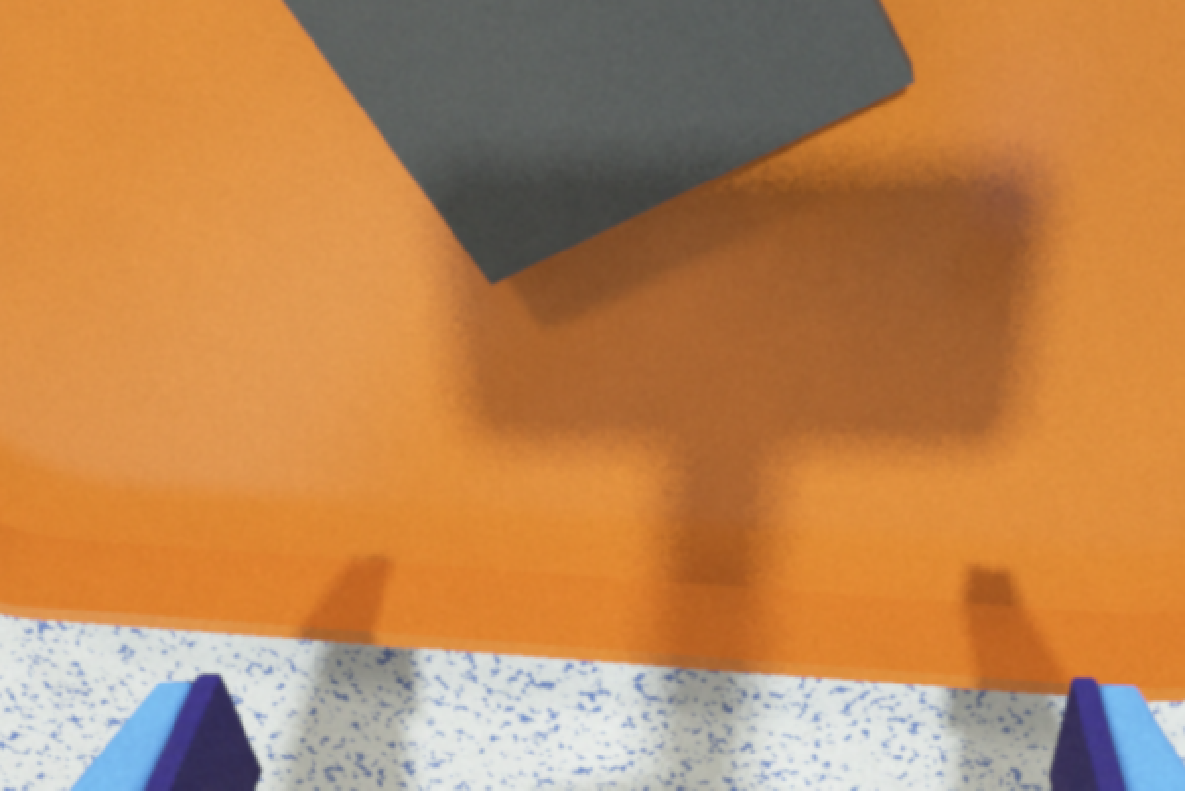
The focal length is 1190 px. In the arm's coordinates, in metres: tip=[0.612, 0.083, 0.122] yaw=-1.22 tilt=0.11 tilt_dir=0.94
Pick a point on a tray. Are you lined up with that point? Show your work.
Tray: at (795, 363)
Where the gripper would land: (701, 429)
Offset right in the image ≈ 0.011 m
Offset up in the image ≈ 0.011 m
Image right, in the arm's axes = (cos(yaw), sin(yaw)) = (cos(-1.22), sin(-1.22)) = (0.344, -0.939)
Image up, in the arm's axes = (-sin(yaw), cos(yaw)) = (0.939, 0.344)
Move = offset right × image right + offset up × image up = 0.011 × (0.344, -0.939) + 0.011 × (0.939, 0.344) = (0.014, -0.007) m
Target = tip + move = (0.612, 0.083) + (0.014, -0.007) = (0.626, 0.076) m
Length of the move = √(0.014² + (-0.007)²) = 0.016 m
Lined up (within 0.02 m)? 0.016 < 0.02, so yes
